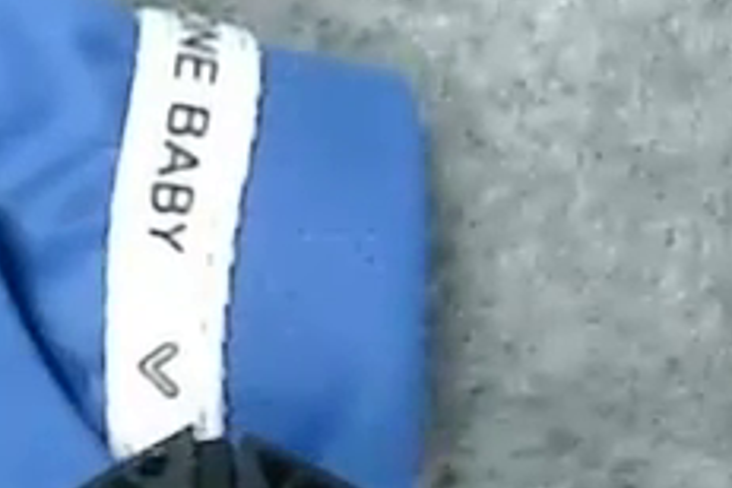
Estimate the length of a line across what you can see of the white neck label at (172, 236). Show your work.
Physical size: about 1.2 cm
Endpoints: (107, 229), (237, 243)
Size in pixels = sqrt((237 - 107)^2 + (243 - 229)^2) = 131 px
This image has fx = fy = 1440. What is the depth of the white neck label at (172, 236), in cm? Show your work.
Depth = focal length * physical size / size in pixels = 1440 * 1.2 / 131 = 13.2 cm
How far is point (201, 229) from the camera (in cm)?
13.3
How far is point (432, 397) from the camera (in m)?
0.145
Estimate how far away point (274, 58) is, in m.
0.135
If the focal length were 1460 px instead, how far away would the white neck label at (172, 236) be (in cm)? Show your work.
Depth = focal length * physical size / size in pixels = 1460 * 1.2 / 131 = 13.4 cm
